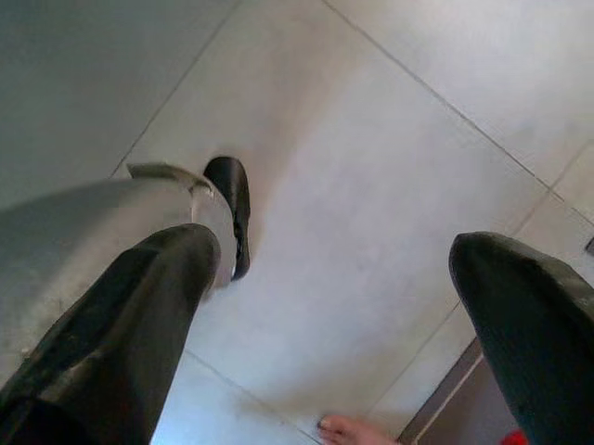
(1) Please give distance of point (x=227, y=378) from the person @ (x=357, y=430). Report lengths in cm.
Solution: 23.5 cm
